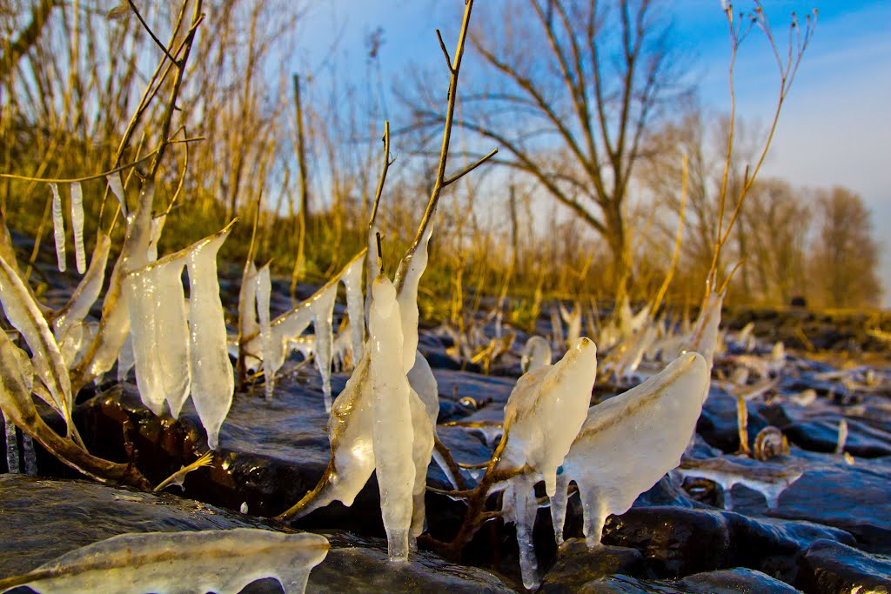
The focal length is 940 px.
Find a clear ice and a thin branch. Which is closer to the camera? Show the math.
Clear ice: at (208, 340), depth ≈ 72.0 cm
Thin branch: at (470, 169), depth ≈ 60.1 cm
Comparison: 60.1 < 72.0
Closer to the camera: thin branch
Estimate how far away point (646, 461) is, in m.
0.667
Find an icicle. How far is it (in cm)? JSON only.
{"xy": [391, 416], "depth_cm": 60.3}
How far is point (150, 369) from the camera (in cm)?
73.0
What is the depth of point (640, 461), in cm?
66.9
